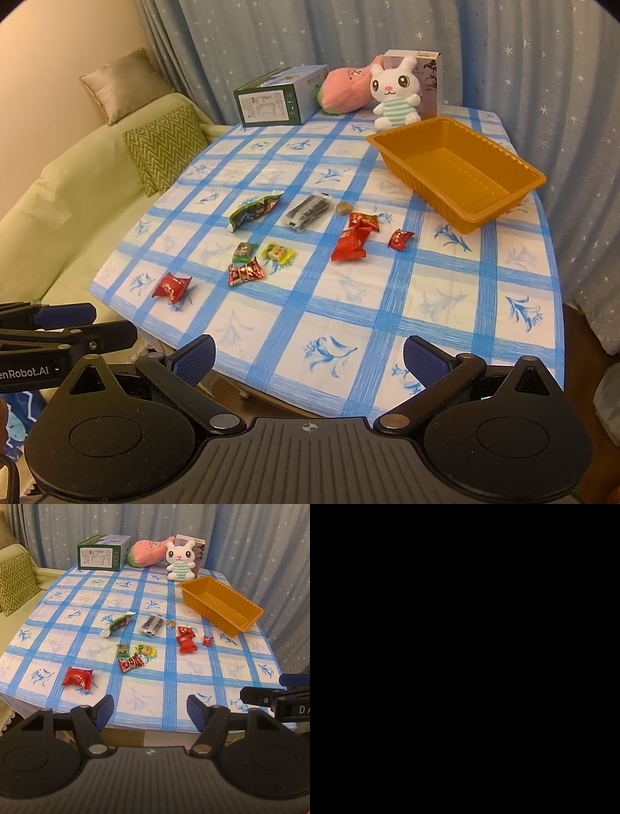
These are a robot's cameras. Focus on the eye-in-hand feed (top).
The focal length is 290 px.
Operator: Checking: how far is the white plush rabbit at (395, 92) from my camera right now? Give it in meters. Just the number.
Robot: 0.554
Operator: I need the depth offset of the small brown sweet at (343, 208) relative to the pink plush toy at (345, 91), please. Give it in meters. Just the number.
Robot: -0.204
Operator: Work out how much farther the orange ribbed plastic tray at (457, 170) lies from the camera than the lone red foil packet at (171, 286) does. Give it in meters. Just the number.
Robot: 0.084
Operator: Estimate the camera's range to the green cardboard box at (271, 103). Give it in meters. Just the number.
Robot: 0.715
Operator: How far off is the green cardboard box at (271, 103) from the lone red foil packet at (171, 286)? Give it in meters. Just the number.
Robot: 0.587
